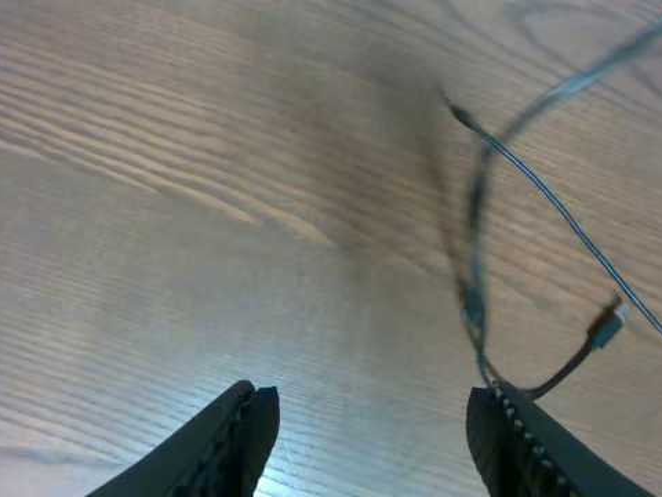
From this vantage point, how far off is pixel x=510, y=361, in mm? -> 331 mm
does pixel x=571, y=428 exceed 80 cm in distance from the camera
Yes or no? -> no
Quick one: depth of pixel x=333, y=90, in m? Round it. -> 0.36 m
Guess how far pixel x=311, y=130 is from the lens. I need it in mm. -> 356 mm
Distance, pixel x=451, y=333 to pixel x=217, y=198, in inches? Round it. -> 8 in
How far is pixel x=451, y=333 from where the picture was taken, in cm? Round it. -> 33 cm
